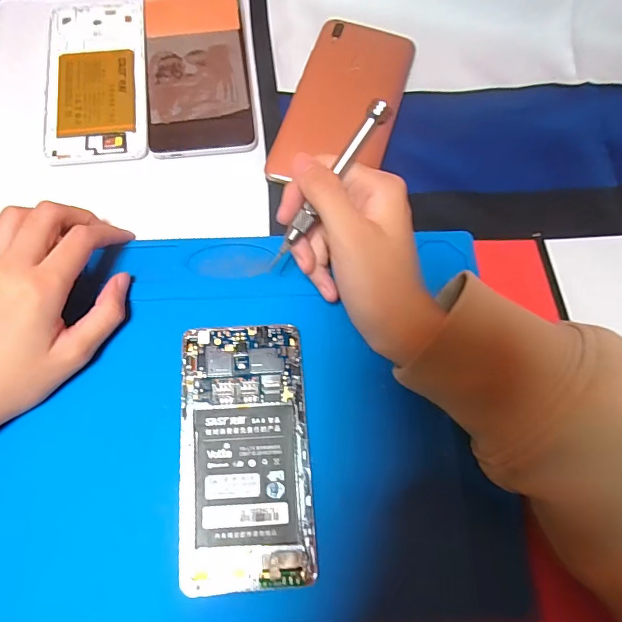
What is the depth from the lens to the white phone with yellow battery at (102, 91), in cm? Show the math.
Edges: (94, 4), (97, 162)
Actual span across the view ~ 11.7 cm
Span in pixels = sqrt((97 - 94)**2 + (162 - 4)**2) = 158 px
Focal length ~ 420 px
Depth = focal length * actual span / span in pixels = 420 * 11.7 / 158 = 31.1 cm
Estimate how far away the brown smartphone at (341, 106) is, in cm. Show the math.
Edges: (342, 20), (286, 182)
Actual span across the view ~ 12.4 cm
Span in pixels = sqrt((342 - 286)**2 + (182 - 20)**2) = 171 px
Depth = focal length * actual span / span in pixels = 420 * 12.4 / 171 = 30.5 cm
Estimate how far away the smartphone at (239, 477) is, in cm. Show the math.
Edges: (248, 325), (248, 592)
Actual span across the view ~ 15.2 cm
Span in pixels = 592 - 325 = 267 px
Depth = focal length * actual span / span in pixels = 420 * 15.2 / 267 = 23.9 cm
